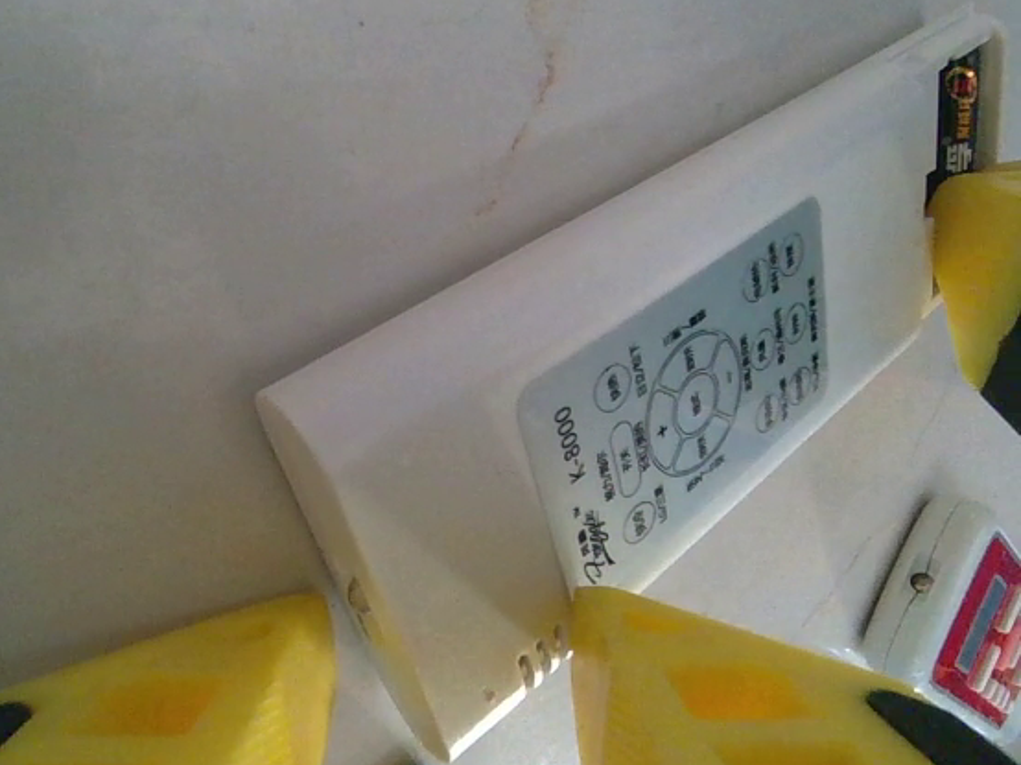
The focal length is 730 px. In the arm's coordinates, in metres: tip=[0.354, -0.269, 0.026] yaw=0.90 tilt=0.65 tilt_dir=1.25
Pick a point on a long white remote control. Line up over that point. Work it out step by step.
Long white remote control: at (450, 483)
Going straight down, the gripper lands at: (444, 622)
Offset right in the picture ≈ -0.006 m
Offset up in the picture ≈ 0.024 m
Picture right, in the arm's axes = (cos(yaw), sin(yaw)) = (cos(0.90), sin(0.90)) = (0.622, 0.783)
Picture up, in the arm's axes = (-sin(yaw), cos(yaw)) = (-0.783, 0.622)
Move = offset right · picture right + offset up · picture up = -0.006 · (0.622, 0.783) + 0.024 · (-0.783, 0.622) = (-0.023, 0.010) m
New position = tip + move = (0.354, -0.269) + (-0.023, 0.010) = (0.331, -0.259) m
Length of the move = √((-0.023)² + 0.010²) = 0.025 m
Lined up to begin with (within 0.02 m)? 0.025 ≥ 0.02, so no
